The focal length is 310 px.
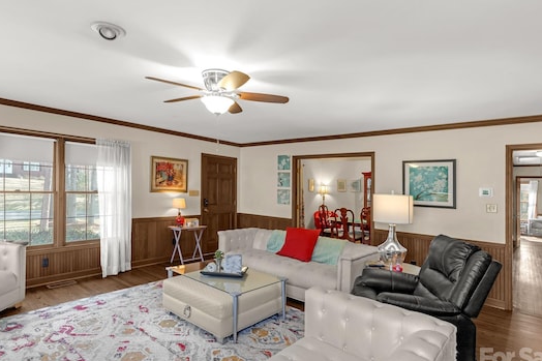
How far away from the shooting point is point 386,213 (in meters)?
3.73

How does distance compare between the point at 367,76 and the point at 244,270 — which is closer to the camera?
the point at 367,76

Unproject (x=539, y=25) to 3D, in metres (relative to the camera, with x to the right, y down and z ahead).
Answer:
(1.61, -0.93, 1.97)

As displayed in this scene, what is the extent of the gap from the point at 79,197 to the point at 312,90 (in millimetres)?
3813

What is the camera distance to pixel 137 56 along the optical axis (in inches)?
94.7

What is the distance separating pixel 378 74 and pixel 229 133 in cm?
354

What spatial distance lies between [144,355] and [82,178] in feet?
10.4

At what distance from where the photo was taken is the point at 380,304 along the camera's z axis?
1964mm

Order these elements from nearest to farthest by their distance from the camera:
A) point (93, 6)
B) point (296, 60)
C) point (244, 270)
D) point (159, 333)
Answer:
1. point (93, 6)
2. point (296, 60)
3. point (159, 333)
4. point (244, 270)

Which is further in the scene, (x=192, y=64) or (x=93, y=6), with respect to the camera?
(x=192, y=64)

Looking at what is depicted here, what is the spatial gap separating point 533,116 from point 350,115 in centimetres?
222

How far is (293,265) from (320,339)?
1.98 m

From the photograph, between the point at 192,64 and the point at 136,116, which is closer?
the point at 192,64

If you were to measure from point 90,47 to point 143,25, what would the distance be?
0.61m

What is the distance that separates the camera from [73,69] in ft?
8.87

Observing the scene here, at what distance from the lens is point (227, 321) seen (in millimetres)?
2792

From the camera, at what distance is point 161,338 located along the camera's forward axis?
9.26 ft

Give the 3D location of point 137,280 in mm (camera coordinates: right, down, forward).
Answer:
(-2017, 1509, 4510)

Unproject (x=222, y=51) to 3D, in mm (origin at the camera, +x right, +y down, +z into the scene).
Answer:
(-359, -950, 2286)

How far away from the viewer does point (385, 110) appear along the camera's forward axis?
3963 mm

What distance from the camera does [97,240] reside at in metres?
4.72

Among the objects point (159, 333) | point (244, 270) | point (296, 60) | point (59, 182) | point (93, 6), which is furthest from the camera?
point (59, 182)

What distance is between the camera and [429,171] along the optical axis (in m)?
4.81
